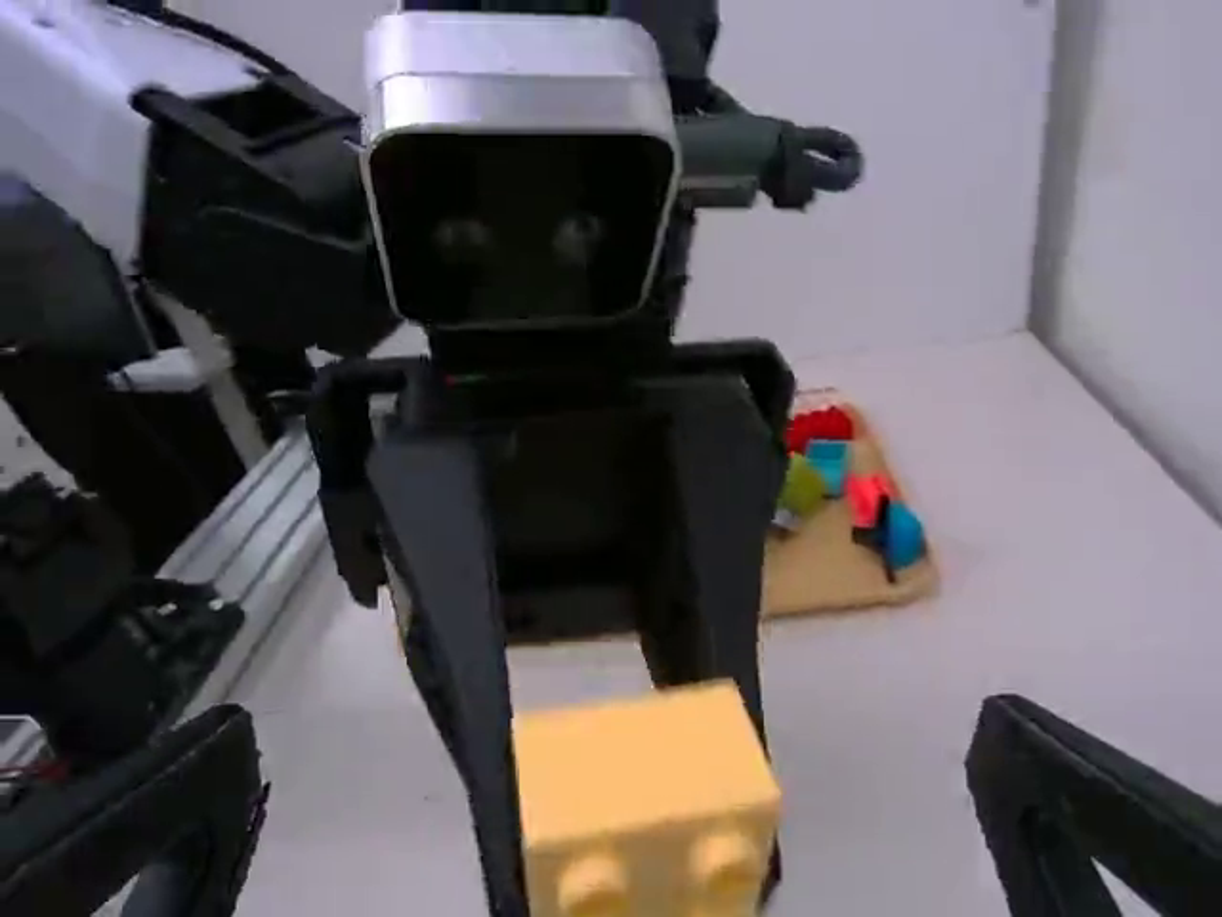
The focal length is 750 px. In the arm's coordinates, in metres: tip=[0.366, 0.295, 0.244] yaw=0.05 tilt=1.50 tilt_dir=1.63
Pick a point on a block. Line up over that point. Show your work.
Block: at (648, 784)
Spot straight below the gripper: (620, 747)
Error right in the image ≈ 0.003 m
Error up in the image ≈ -0.005 m
Image right, in the arm's axes = (cos(yaw), sin(yaw)) = (cos(0.05), sin(0.05)) = (0.999, 0.050)
Image up, in the arm's axes = (-sin(yaw), cos(yaw)) = (-0.050, 0.999)
Move = error right × image right + error up × image up = 0.003 × (0.999, 0.050) + (-0.005) × (-0.050, 0.999) = (0.003, -0.005) m
Goal = tip + move = (0.366, 0.295) + (0.003, -0.005) = (0.369, 0.290) m
Distance to move = √(0.003² + (-0.005)²) = 0.006 m
Already lined up (within 0.02 m)? 0.006 < 0.02, so yes
